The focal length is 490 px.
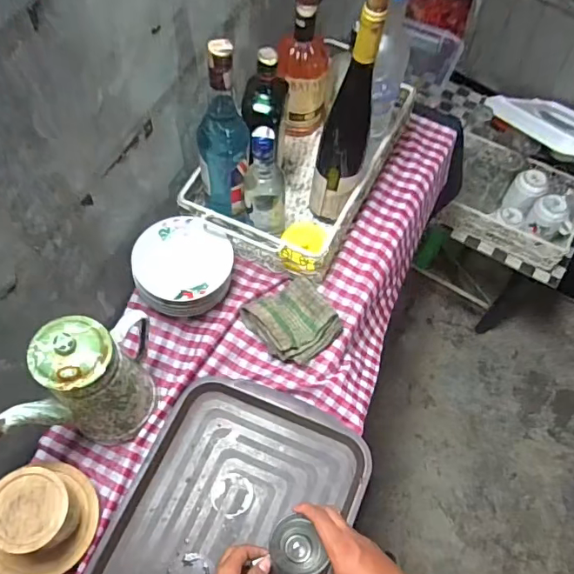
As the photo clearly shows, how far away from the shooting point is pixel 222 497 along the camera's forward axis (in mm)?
651

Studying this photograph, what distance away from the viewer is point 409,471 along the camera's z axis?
1398 millimetres

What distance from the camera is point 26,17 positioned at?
501 millimetres

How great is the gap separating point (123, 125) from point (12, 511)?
0.508m

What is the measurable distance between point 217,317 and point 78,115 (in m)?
0.322

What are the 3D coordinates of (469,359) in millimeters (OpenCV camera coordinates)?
(605, 259, 1620)

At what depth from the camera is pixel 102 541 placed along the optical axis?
1.961 feet

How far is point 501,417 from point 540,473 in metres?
0.200

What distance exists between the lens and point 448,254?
179.8 centimetres

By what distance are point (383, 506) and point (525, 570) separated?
415 mm

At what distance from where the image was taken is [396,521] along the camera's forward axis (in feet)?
4.302

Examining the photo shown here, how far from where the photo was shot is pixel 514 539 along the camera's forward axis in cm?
128.4

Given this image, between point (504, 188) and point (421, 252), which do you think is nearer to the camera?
point (504, 188)

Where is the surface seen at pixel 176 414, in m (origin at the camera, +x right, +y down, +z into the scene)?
(-0.166, 0.198, 0.707)

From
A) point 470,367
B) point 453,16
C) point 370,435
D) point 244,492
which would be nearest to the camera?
point 244,492

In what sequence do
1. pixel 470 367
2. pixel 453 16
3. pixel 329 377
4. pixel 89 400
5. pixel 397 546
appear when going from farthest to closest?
1. pixel 453 16
2. pixel 470 367
3. pixel 397 546
4. pixel 329 377
5. pixel 89 400

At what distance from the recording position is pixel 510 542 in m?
1.280

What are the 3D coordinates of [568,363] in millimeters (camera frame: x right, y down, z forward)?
(928, 269, 1614)

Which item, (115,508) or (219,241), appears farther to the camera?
(219,241)

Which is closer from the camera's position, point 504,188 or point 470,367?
point 504,188

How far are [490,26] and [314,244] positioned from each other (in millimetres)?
1134

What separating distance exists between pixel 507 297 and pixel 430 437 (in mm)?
550

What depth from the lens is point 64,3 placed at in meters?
0.537
